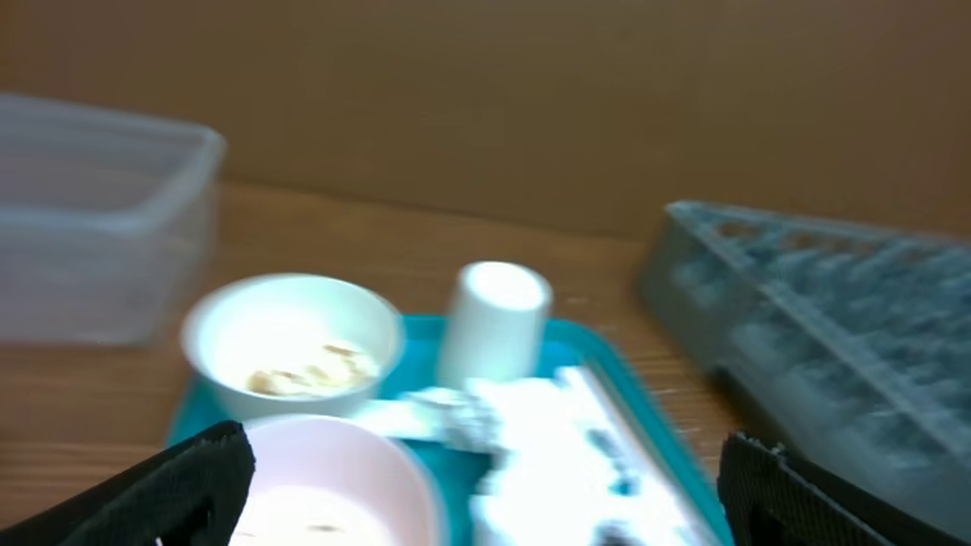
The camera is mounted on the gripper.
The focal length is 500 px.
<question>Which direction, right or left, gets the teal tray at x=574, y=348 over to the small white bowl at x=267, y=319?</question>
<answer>left</answer>
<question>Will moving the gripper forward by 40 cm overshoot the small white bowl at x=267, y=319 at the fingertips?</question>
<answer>yep</answer>
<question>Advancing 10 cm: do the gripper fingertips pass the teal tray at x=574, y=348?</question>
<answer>nope</answer>
